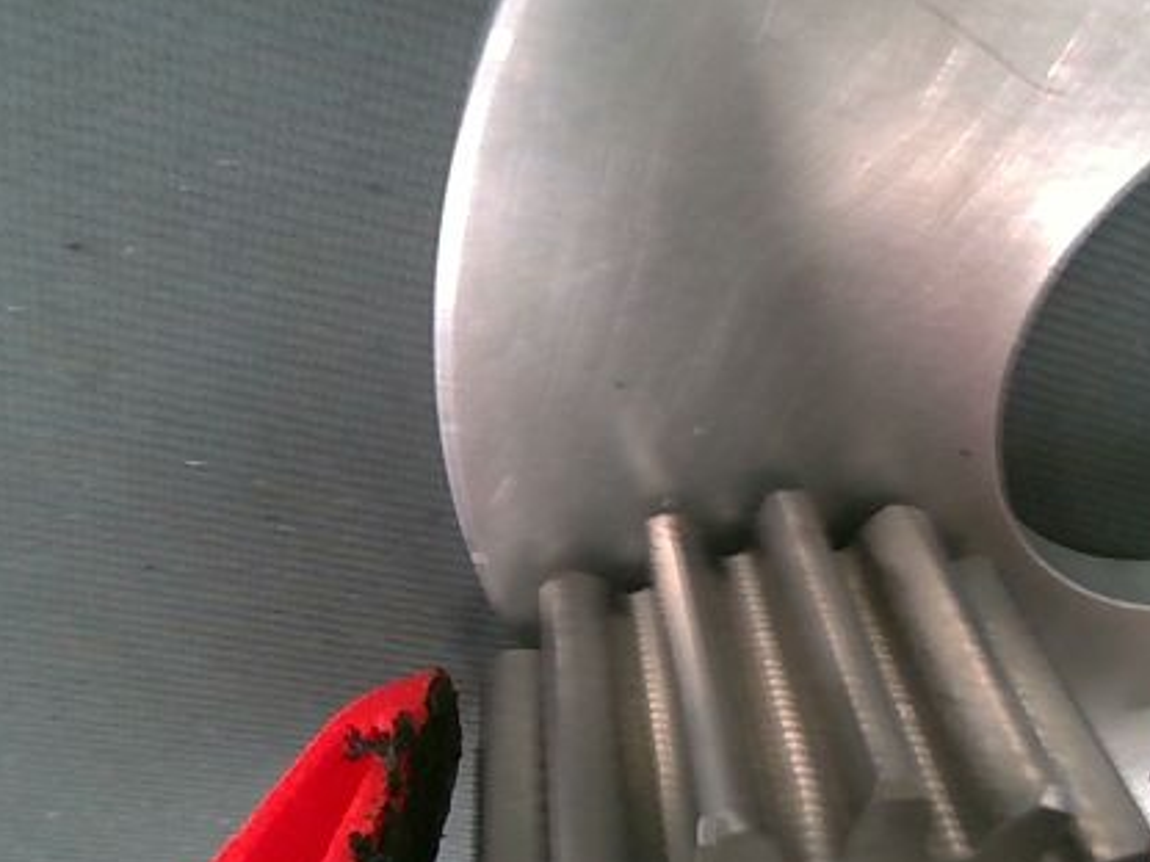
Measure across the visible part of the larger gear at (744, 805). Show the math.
True size ≈ 4.7 cm
Edges: (485, 805), (1134, 805)
Size in the image = 1134 - 485 = 649 px
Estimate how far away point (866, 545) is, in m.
0.09
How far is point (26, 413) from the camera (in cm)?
7.9
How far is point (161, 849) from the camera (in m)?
0.11
